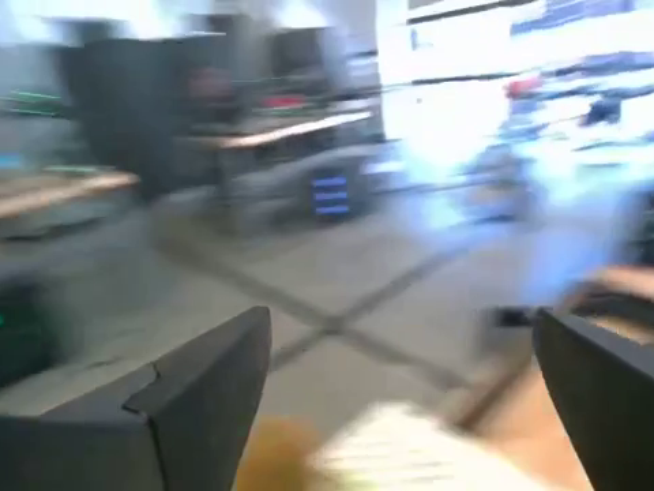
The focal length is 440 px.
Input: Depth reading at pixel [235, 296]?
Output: Maybe 2.94 meters.
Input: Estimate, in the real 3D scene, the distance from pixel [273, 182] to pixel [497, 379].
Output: Just about 3.37 meters.
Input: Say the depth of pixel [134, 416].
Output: Looks like 0.06 meters.
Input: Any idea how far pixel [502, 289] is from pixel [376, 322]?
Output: About 0.73 meters.
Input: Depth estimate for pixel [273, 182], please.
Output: The depth is 3.76 meters.
